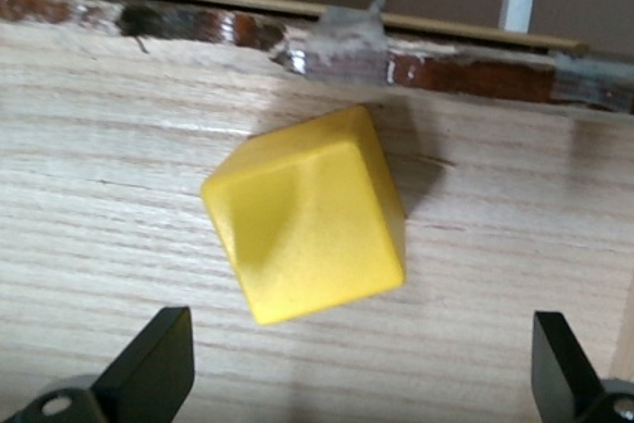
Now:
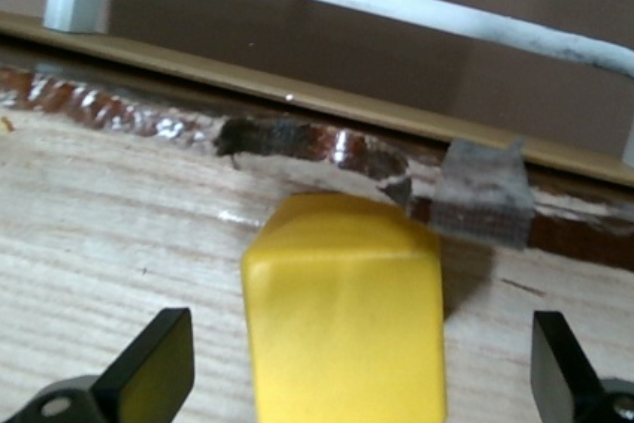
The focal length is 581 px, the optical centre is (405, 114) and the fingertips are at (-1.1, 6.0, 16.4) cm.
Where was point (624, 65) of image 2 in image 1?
out of view
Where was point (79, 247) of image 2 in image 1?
[42, 167]
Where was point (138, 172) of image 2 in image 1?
[83, 93]
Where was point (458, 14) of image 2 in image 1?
out of view
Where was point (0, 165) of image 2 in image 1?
out of view
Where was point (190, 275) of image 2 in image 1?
[143, 181]
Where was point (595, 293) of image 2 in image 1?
[502, 158]
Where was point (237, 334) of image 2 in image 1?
[192, 229]
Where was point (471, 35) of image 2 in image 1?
out of view
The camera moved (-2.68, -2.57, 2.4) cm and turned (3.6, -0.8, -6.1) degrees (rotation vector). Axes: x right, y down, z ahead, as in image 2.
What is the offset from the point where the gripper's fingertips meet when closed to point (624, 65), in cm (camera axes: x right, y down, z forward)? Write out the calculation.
Match in image 1: out of view, so can't triangulate
Estimated depth: about 14.5 cm
Right of the camera = (x - centre x) * depth / focal length = (624 - 405) * 14.5 / 581 = 5.5 cm
Down from the camera = (y - centre y) * depth / focal length = (65 - 114) * 14.5 / 581 = -1.2 cm
Offset = (right, down, depth) - fingertips = (5.5, -1.2, 14.5) - (-1.1, 6.0, 16.4) = (6.6, -7.2, -1.9) cm
Between the fingers? no
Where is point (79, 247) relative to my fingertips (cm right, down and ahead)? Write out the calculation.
Match in image 1: (42, 167)
Lens distortion: small
Corrected for the turn = (42, 167) rotated by (-3.6, 0.8, 6.1) degrees = (46, 165)
Parallax in y = 165 - 247 = -82 px
Pixels from centre = 165 - 114 = 51 px
Depth = (focal length * move down - pixels from centre * move ahead) / parallax = (581 * (-2.57) - 51 * 2.4) / (-82) = (-1493.17 - 122.4) / (-82) = -1615.57 / (-82) = 19.7 cm
Right of the camera = (x - centre x) * depth / focal length = (79 - 405) * 19.7 / 581 = -11.1 cm
Down from the camera = (y - centre y) * depth / focal length = (247 - 114) * 19.7 / 581 = 4.5 cm
Offset = (right, down, depth) - fingertips = (-11.1, 4.5, 19.7) - (-1.1, 6.0, 16.4) = (-10.0, -1.5, 3.3) cm
Between the fingers? no
